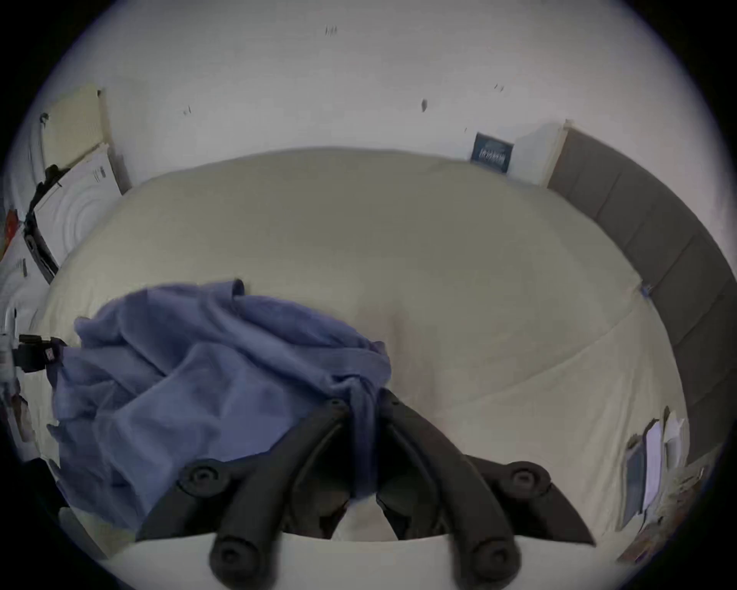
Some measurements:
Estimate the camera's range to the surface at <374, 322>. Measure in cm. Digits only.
22.6
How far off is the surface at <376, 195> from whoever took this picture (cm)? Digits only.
45.2
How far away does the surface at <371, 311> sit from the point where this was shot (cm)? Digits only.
23.5
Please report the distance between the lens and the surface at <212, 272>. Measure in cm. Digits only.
26.2
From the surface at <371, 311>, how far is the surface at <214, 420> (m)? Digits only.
0.188
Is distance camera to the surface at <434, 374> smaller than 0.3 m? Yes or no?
yes
